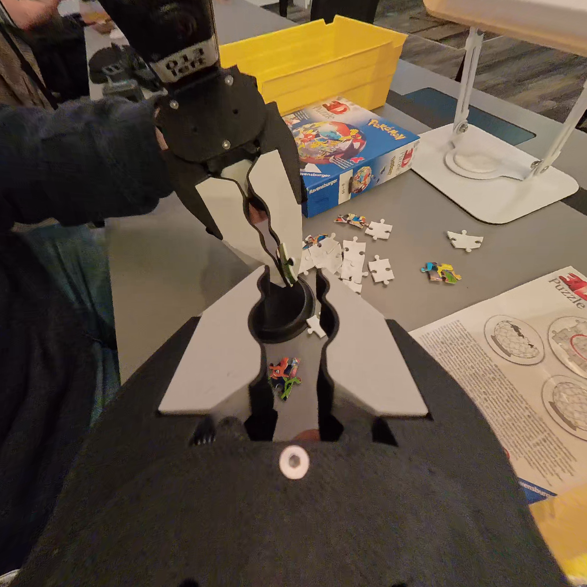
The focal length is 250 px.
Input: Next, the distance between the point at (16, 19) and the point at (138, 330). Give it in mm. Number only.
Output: 1999
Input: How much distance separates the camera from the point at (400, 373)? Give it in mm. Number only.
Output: 73
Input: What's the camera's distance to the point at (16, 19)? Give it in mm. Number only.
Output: 1178
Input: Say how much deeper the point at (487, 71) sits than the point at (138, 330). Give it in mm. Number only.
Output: 1865
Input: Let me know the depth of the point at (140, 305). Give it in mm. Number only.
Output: 288
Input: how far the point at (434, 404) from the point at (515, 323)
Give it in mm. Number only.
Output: 256
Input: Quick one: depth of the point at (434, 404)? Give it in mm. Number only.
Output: 65
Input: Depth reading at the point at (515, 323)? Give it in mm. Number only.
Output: 245
